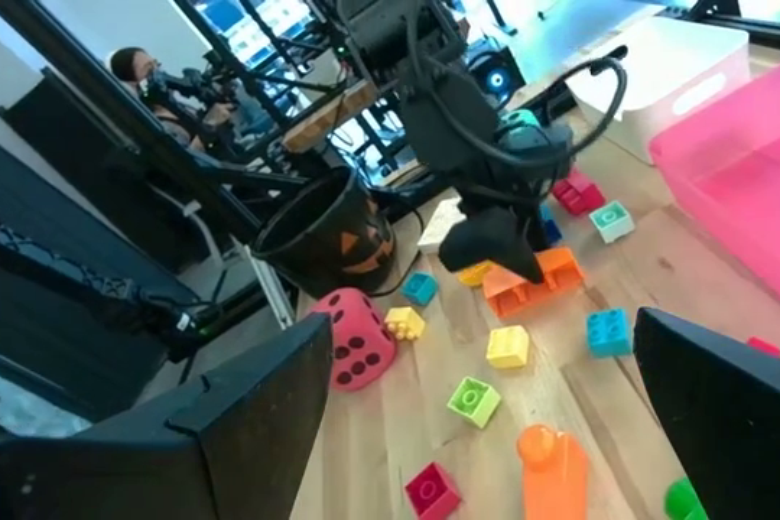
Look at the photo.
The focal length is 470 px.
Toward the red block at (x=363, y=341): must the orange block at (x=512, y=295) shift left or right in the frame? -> left
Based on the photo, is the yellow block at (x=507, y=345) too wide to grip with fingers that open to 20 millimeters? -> yes
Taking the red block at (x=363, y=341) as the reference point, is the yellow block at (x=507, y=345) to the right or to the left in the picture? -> right
